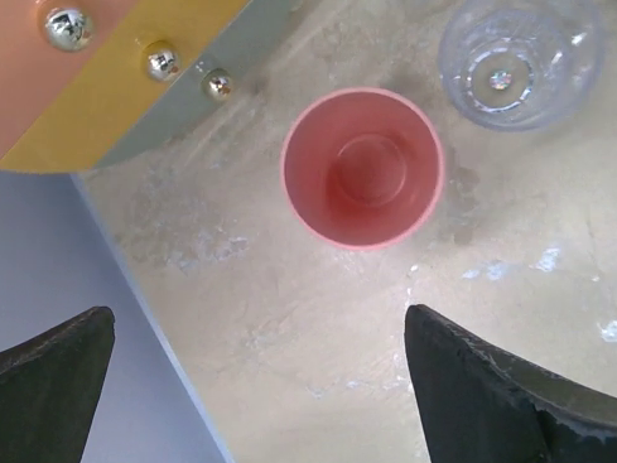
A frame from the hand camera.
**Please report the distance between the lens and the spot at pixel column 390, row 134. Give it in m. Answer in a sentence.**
Relative to the camera, the spot at pixel column 390, row 134 sits at a depth of 0.36 metres.

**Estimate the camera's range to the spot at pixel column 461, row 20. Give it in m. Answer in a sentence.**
Along the camera's viewing axis, the spot at pixel column 461, row 20 is 0.36 metres out.

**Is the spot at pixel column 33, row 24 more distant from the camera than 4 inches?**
Yes

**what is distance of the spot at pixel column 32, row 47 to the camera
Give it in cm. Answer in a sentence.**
From where the picture was taken, the spot at pixel column 32, row 47 is about 21 centimetres away.

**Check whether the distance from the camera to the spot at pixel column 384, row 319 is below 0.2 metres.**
No

